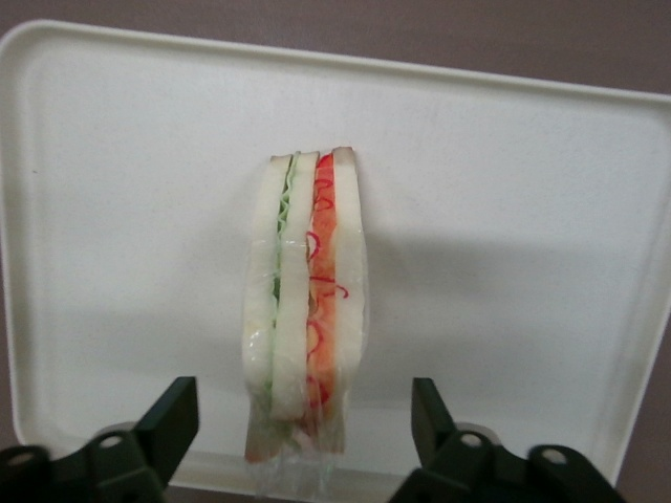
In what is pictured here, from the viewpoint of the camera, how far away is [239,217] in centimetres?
23.2

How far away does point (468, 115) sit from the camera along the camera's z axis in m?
0.22

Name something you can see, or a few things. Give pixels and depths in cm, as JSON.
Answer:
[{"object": "cream rectangular tray", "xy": [502, 210], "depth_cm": 22.8}]

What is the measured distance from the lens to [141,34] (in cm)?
20.8

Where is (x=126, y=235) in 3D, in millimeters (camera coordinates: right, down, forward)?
(-124, -13, 236)

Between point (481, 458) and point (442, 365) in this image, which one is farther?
point (442, 365)

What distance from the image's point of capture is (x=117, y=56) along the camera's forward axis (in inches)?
8.43

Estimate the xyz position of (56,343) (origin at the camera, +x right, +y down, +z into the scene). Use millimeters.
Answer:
(-176, 54, 252)

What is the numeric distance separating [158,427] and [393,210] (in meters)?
0.16

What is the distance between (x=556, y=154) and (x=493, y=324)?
0.10 meters

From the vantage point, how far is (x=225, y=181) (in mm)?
228

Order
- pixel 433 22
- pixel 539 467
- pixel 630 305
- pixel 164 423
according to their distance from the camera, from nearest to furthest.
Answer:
pixel 539 467
pixel 164 423
pixel 433 22
pixel 630 305

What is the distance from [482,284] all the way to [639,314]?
95 mm

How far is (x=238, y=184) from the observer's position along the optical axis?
0.749 ft

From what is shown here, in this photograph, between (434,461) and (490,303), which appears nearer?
(434,461)

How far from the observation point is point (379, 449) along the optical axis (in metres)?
0.26

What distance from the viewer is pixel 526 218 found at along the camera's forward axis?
229mm

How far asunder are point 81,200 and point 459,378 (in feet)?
0.81
